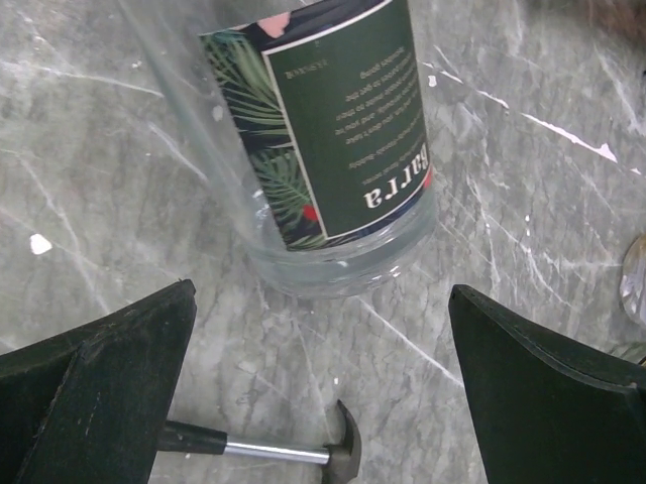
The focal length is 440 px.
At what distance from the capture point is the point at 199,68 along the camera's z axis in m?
0.128

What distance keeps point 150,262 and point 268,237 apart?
0.335 feet

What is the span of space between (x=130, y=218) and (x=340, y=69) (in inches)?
6.14

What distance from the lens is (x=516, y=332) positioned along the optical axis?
0.097 m

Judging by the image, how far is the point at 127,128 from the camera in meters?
0.228

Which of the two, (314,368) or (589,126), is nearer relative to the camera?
(314,368)

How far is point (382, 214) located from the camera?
159mm

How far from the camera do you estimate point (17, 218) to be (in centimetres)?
21.7

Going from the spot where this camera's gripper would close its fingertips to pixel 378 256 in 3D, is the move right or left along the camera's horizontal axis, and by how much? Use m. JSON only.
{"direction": "right", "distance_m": 0.023}

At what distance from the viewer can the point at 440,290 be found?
0.296 metres

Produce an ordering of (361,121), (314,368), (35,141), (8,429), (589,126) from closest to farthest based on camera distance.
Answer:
(8,429), (361,121), (35,141), (314,368), (589,126)

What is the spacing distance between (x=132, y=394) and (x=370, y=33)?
0.375 ft

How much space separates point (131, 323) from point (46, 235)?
0.487 feet

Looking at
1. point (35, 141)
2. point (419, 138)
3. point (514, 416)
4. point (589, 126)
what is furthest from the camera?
point (589, 126)

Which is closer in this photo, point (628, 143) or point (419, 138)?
point (419, 138)

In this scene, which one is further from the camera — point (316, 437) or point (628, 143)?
point (628, 143)

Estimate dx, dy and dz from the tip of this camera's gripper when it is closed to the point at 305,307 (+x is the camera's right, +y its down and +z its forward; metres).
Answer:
(-0.009, 0.022, 0.118)

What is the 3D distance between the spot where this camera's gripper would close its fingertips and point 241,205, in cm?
4.4

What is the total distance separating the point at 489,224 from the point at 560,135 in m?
0.090

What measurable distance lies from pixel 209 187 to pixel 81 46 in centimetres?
9.1

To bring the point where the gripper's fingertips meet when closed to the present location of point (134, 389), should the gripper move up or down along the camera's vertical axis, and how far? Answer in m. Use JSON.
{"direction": "down", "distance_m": 0.018}

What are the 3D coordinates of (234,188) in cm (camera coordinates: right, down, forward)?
(-3.1, -1.9, 15.7)

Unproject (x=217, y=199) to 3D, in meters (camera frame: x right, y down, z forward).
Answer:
(-0.059, -0.024, 0.245)

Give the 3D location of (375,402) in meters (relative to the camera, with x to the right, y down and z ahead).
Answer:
(0.035, 0.106, 0.288)

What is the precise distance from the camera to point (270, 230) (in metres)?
0.163

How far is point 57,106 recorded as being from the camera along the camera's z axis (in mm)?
218

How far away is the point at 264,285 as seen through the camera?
0.847ft
